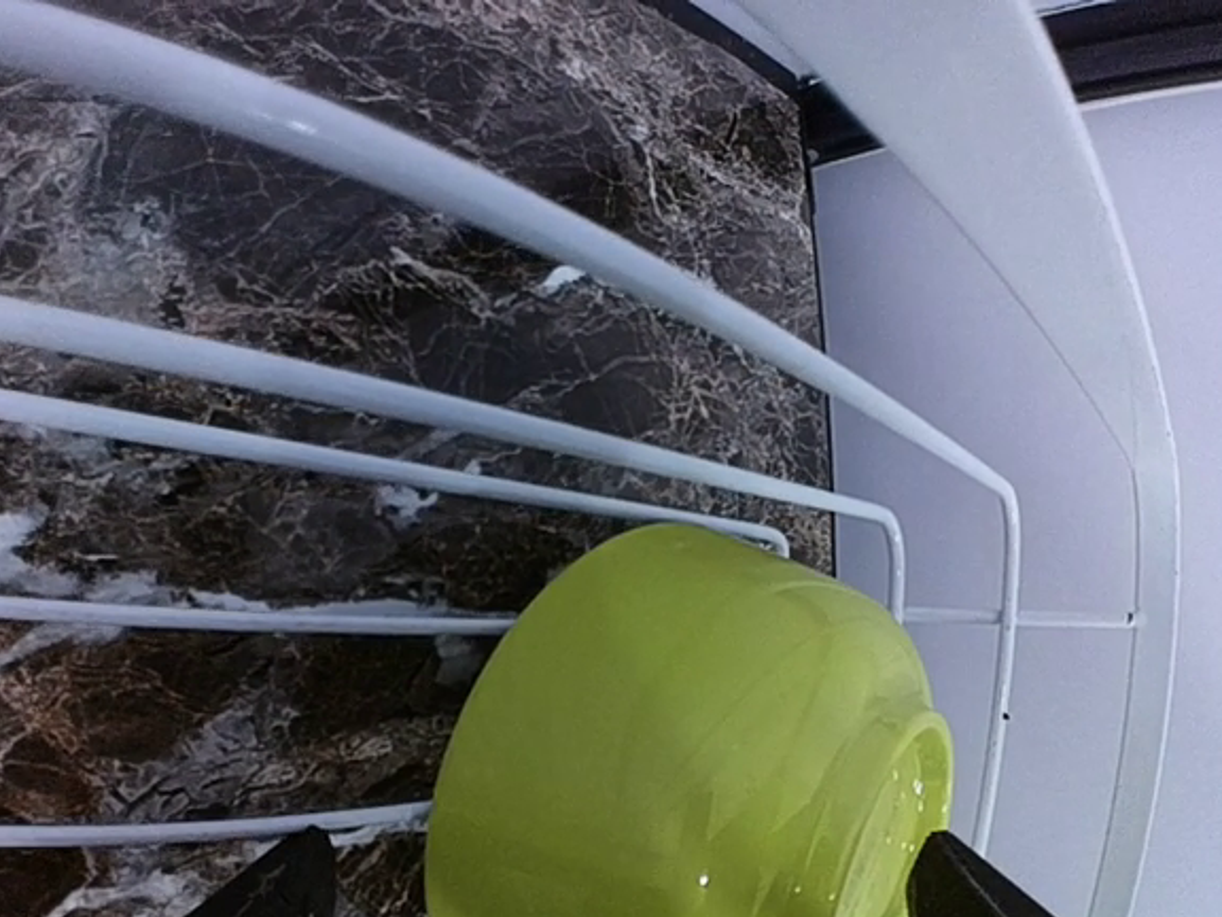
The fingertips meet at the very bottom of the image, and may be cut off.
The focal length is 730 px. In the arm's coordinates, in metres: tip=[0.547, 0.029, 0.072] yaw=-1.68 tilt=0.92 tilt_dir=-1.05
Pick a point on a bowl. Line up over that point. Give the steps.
Bowl: pixel (684, 765)
Spot straight below the gripper: (623, 880)
Offset right in the picture ~ 0.002 m
Offset up in the picture ~ 0.018 m
Picture right, in the arm's axes = (cos(yaw), sin(yaw)) = (cos(-1.68), sin(-1.68)) = (-0.109, -0.994)
Picture up, in the arm's axes = (-sin(yaw), cos(yaw)) = (0.994, -0.109)
Move = offset right * picture right + offset up * picture up = 0.002 * (-0.109, -0.994) + 0.018 * (0.994, -0.109) = (0.018, -0.004) m
New position = tip + move = (0.547, 0.029) + (0.018, -0.004) = (0.565, 0.025) m
Distance to move = sqrt(0.018**2 + (-0.004)**2) = 0.018 m
Lined up already (within 0.02 m)? 0.018 < 0.02, so yes
